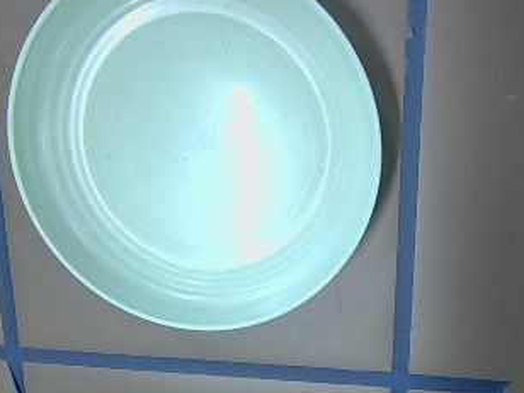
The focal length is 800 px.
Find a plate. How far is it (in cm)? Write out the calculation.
Pixel: (196, 125)
Edges: (9, 137), (380, 137)
Apparent size = 380 - 9 = 371 px
Real size ~ 19.5 cm
Depth = focal length * real size / apparent size = 800 * 19.5 / 371 = 42.0 cm
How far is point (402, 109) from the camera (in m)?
0.411
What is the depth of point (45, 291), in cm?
47.0
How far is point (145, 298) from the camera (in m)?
0.444
